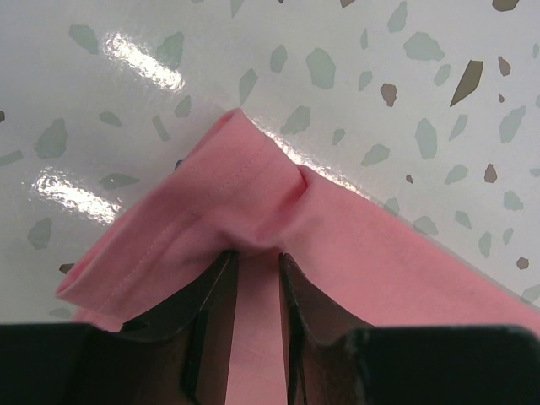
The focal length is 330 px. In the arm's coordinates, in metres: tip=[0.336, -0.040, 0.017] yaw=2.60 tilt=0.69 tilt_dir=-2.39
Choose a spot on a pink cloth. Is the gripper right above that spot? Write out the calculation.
Pink cloth: pixel (237, 196)
Spot straight below the gripper: (254, 254)
Offset right in the image ≈ -0.008 m
Offset up in the image ≈ 0.028 m
Image right, in the arm's axes = (cos(yaw), sin(yaw)) = (cos(2.60), sin(2.60)) = (-0.857, 0.516)
Image up, in the arm's axes = (-sin(yaw), cos(yaw)) = (-0.516, -0.857)
Move = offset right × image right + offset up × image up = -0.008 × (-0.857, 0.516) + 0.028 × (-0.516, -0.857) = (-0.008, -0.028) m
Target = tip + move = (0.336, -0.040) + (-0.008, -0.028) = (0.328, -0.068) m
Length of the move = √((-0.008)² + (-0.028)²) = 0.029 m
Lined up (within 0.02 m)? 0.029 ≥ 0.02, so no
